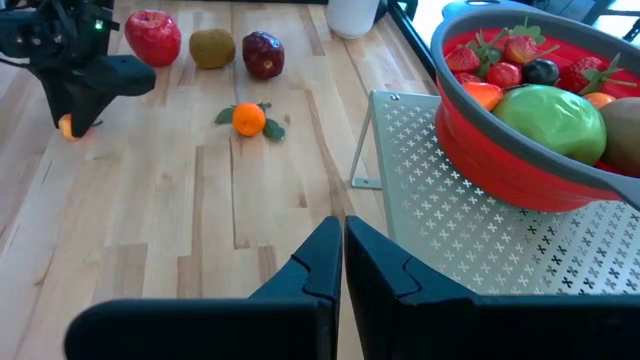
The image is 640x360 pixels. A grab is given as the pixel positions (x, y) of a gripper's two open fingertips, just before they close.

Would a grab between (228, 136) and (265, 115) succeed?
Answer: Yes

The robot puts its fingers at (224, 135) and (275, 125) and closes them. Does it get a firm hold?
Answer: Yes

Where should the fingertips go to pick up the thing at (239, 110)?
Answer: [[221, 124], [276, 132]]

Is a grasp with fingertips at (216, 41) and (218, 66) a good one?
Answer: Yes

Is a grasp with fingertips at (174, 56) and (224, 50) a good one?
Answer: No

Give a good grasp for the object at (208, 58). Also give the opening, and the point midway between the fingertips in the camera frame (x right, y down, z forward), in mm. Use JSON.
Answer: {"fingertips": [[184, 53], [238, 47]], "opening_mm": 85, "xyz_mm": [-169, -206, 521]}

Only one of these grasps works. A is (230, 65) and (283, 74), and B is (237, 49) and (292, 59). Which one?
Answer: B

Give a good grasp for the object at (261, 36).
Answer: [[238, 52], [288, 62]]

